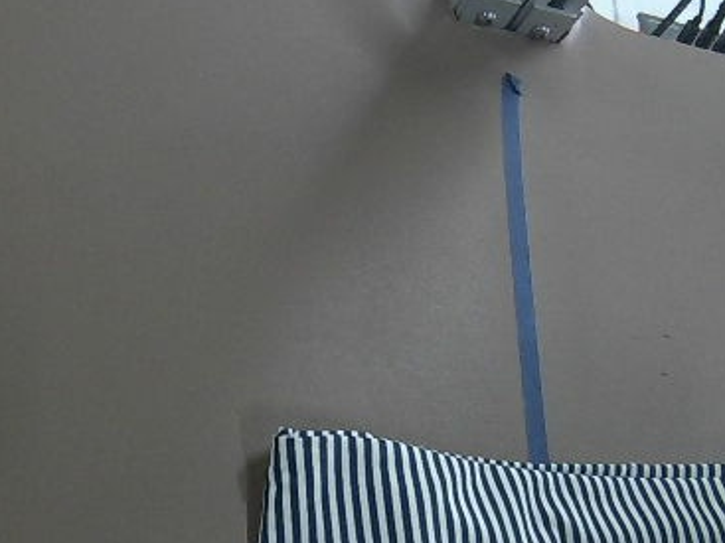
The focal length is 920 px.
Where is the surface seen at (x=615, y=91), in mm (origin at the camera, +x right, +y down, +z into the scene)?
(140, -100, 522)

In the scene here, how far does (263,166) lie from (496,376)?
5.61 inches

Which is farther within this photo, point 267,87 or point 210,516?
point 267,87

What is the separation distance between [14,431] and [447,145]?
0.248m

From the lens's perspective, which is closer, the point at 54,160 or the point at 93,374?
the point at 93,374

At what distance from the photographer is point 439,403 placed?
1.313 ft

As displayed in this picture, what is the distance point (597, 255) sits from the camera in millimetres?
467

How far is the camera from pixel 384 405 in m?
0.390

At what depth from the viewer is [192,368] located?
367mm

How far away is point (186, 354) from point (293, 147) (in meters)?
0.118

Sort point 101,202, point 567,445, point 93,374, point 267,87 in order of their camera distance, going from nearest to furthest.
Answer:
point 93,374
point 101,202
point 567,445
point 267,87

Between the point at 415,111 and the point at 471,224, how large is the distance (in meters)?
0.066

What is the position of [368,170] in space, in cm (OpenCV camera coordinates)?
(0.3, -4.8, 44.0)

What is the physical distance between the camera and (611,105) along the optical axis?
1.695 feet

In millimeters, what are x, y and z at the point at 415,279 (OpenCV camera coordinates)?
(24, 4, 424)

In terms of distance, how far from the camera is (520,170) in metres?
0.473

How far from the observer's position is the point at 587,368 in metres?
0.435

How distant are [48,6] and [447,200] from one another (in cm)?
20.5

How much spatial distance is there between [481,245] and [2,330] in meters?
0.220

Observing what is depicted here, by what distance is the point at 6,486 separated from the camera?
1.061ft

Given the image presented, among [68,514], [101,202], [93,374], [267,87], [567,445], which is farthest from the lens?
[267,87]

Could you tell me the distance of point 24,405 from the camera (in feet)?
1.109

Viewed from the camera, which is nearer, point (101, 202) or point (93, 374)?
point (93, 374)
